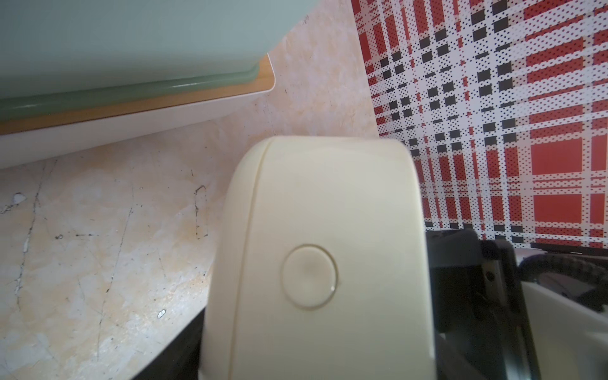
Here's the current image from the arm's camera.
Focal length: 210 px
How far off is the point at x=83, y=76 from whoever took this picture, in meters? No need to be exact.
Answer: 0.10
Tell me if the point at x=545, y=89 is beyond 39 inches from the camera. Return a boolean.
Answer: False
